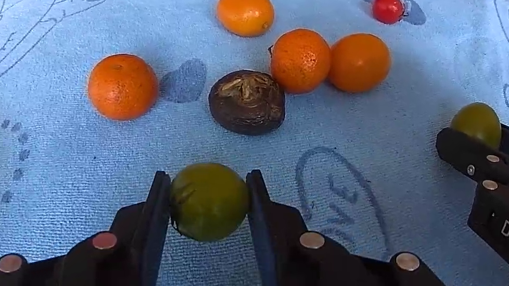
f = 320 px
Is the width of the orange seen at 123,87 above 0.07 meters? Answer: Nope.
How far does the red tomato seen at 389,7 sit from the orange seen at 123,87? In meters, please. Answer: 0.211
